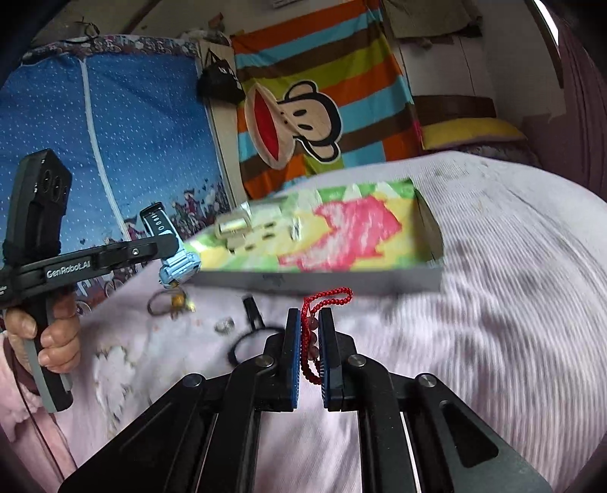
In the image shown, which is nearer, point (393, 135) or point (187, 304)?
point (187, 304)

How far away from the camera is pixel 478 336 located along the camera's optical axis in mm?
128

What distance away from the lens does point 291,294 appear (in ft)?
0.831

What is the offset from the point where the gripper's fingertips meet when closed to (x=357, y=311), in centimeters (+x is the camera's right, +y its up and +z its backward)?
(4.7, -1.4, -7.7)

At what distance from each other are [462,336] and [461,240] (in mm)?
131

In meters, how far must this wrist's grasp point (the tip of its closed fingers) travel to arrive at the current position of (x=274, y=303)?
0.126

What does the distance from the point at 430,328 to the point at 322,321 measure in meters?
0.103

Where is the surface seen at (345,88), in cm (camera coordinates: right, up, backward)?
(28.7, 117.5, -131.8)

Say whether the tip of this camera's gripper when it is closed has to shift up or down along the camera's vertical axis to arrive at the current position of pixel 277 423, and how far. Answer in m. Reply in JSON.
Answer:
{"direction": "down", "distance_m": 0.066}

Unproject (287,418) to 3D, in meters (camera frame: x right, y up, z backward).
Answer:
(-0.011, -0.101, -0.119)

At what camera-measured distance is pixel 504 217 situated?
0.694 feet

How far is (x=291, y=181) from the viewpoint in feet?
4.535

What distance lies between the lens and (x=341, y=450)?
0.100 meters

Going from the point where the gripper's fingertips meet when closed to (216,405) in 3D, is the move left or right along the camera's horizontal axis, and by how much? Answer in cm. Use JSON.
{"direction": "left", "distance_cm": 3.1}

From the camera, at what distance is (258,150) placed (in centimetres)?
143.3

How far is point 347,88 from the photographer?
1312 mm

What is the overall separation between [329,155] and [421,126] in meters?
0.690

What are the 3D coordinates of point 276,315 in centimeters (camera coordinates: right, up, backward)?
(-2.9, -6.2, -23.4)

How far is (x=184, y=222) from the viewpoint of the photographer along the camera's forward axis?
1009 mm

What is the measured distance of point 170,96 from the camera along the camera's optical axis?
0.855m

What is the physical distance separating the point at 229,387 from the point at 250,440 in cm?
2.1

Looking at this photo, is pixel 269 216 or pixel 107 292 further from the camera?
pixel 107 292

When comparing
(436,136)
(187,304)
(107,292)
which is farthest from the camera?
(436,136)

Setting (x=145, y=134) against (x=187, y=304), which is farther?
(x=145, y=134)

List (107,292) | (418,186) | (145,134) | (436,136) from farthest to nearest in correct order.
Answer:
1. (436,136)
2. (145,134)
3. (107,292)
4. (418,186)

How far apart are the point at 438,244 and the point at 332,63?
174.8cm

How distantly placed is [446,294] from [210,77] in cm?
146.7
